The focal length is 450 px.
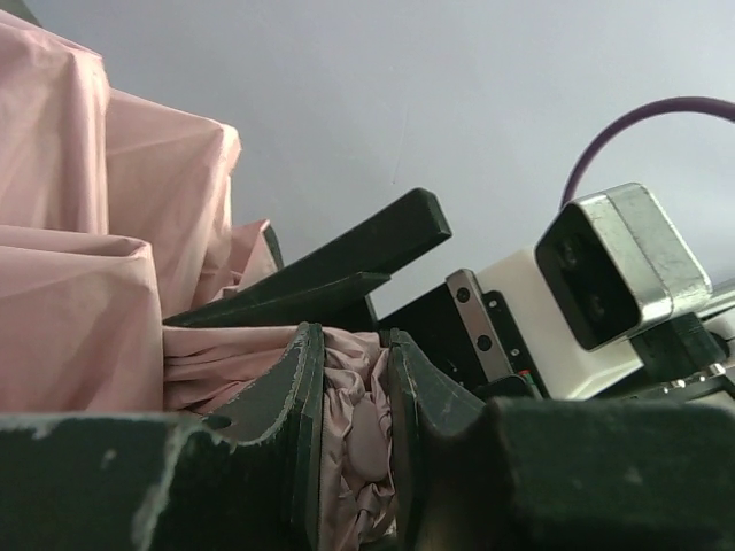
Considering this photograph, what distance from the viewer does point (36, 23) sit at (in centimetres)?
59.4

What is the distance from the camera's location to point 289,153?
686 millimetres

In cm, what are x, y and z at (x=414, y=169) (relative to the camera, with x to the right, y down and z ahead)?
(6.9, -16.7, 69.3)

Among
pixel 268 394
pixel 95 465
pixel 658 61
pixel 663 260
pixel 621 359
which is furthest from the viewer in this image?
pixel 658 61

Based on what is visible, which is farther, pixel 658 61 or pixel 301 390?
pixel 658 61

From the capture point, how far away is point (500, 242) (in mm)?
741

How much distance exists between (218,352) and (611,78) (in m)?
0.673

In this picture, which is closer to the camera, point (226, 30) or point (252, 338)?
point (252, 338)

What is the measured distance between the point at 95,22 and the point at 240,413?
2.452 feet

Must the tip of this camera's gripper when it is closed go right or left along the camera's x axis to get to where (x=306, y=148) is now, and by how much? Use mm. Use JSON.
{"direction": "left", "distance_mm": 92}

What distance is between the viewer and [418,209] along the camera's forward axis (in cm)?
16.9

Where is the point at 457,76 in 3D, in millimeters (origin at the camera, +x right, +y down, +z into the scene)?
(126, -285, 635)

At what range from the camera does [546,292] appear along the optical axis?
0.558ft

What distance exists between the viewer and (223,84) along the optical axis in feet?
2.121

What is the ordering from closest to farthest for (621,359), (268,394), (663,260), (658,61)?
1. (268,394)
2. (663,260)
3. (621,359)
4. (658,61)

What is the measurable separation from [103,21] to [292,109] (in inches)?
10.96

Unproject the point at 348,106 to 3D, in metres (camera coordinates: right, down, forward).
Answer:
(-0.030, -0.251, 0.657)

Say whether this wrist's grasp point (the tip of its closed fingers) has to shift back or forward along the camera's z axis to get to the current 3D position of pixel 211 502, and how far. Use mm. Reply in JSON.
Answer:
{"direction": "back", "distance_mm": 102}

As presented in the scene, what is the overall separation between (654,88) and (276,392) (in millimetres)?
737

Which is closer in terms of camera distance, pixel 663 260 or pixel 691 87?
pixel 663 260

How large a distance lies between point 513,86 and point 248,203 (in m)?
0.435

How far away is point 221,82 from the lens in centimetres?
64.5

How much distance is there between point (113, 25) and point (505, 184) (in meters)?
0.608

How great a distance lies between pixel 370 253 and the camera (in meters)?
0.172

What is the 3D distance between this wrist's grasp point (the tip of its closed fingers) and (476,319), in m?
0.051

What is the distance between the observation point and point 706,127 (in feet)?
2.079

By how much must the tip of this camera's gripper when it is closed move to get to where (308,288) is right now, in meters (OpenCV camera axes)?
(-0.019, -0.014, 0.021)
